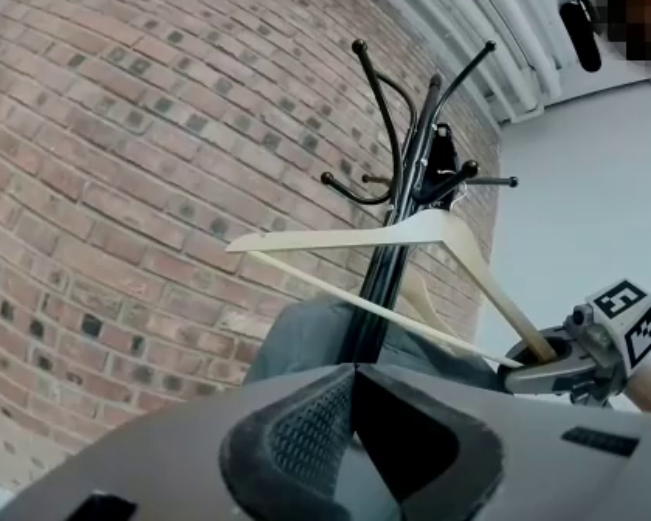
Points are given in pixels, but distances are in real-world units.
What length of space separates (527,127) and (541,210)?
66.1 cm

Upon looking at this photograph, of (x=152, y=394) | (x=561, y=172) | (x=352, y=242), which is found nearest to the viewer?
(x=352, y=242)

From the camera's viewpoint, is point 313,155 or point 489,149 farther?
point 489,149

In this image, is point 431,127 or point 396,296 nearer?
point 396,296

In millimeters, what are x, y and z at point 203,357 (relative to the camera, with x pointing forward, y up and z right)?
(465, -208, -263)

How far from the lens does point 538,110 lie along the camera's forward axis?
0.857 metres

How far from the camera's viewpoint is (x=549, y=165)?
906 mm

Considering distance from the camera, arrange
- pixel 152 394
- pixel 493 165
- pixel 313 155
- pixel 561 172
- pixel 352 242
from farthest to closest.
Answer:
pixel 493 165 → pixel 561 172 → pixel 313 155 → pixel 152 394 → pixel 352 242

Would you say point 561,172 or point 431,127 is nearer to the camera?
point 431,127

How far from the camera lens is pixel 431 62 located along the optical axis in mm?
844

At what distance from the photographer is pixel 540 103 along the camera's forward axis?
0.829 m

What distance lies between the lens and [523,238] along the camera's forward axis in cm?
95.0

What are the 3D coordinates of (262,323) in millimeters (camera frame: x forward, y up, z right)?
(526, -144, -145)

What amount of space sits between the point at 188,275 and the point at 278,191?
0.271m

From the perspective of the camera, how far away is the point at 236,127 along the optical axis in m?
0.485

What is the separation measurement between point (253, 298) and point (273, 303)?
0.048 metres

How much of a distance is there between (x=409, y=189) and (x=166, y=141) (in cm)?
49.5

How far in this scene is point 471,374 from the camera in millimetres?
262

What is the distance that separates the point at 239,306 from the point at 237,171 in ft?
0.977

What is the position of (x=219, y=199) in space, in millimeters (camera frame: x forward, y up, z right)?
(478, 129, -230)

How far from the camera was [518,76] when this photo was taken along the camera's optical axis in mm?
740

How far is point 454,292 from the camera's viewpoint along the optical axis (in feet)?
2.907

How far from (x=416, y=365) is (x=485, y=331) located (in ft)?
3.050
